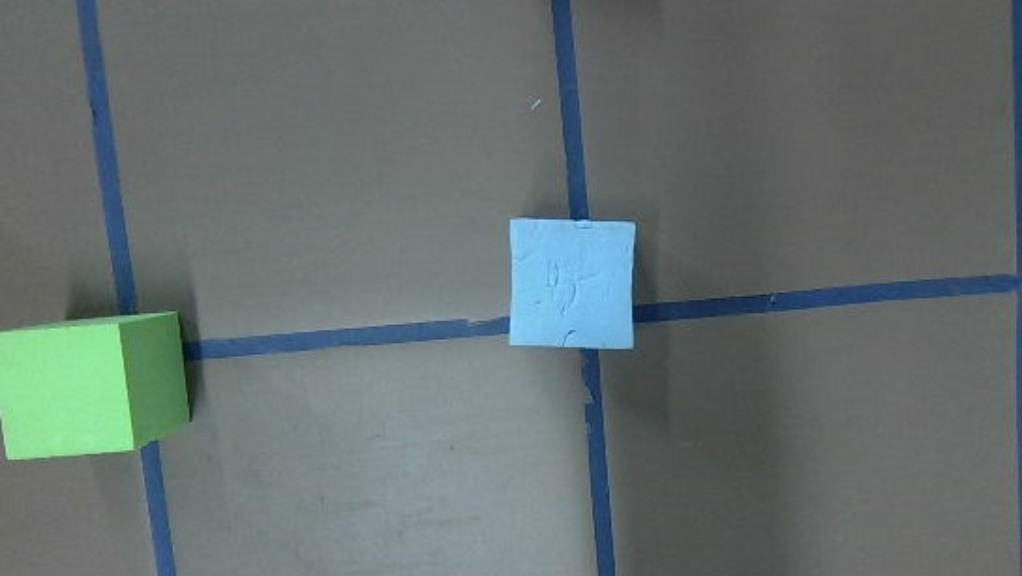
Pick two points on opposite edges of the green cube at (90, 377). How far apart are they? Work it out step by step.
Actual span ≈ 6.2 cm
Edge pixels: (85, 322), (98, 452)
Span in pixels = √((98 − 85)² + (452 − 322)²) = 131 px
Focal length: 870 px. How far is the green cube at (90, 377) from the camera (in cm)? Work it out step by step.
Distance = focal length × actual span / span in pixels = 870 × 6.2 / 131 = 41.2 cm
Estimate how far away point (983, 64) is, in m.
0.463
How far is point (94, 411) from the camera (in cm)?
40.8
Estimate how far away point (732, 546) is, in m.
0.489
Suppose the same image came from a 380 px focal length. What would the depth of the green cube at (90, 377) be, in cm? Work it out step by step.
Distance = focal length × actual span / span in pixels = 380 × 6.2 / 131 = 18.0 cm
